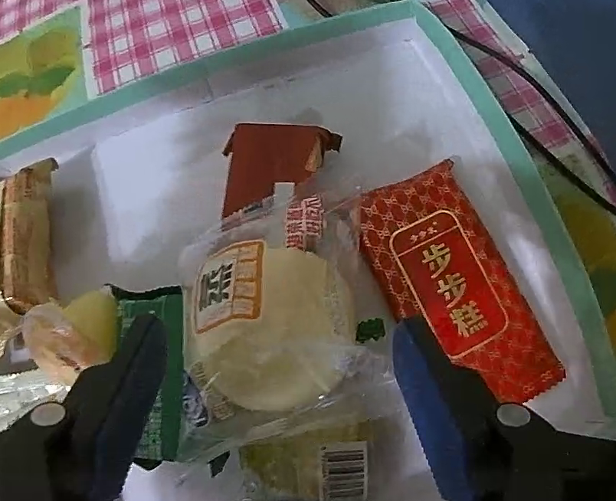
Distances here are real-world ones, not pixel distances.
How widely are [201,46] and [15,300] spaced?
0.18 meters

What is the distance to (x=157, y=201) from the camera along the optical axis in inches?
9.16

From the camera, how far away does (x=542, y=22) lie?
0.25m

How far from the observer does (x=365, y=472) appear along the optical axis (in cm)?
16.6

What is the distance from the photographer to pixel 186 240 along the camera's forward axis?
0.22 meters

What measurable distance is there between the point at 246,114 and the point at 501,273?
0.15m

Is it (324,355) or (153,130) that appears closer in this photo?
(324,355)

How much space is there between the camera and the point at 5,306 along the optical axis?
0.18 metres

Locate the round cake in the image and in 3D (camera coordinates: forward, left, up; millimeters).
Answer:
[267,333], at (138, 12, -25)

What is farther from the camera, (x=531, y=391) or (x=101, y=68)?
(x=101, y=68)

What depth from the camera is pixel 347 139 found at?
233 mm

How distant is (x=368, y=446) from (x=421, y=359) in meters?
0.09

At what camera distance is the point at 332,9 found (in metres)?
0.26

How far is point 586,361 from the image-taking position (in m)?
0.18

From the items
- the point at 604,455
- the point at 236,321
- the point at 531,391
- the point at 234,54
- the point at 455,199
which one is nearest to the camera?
the point at 604,455

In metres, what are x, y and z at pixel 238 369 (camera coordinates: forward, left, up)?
(0.139, 0.021, -0.036)

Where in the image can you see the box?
(506,136)

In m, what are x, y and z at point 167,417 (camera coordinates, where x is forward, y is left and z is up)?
(0.172, 0.054, -0.067)
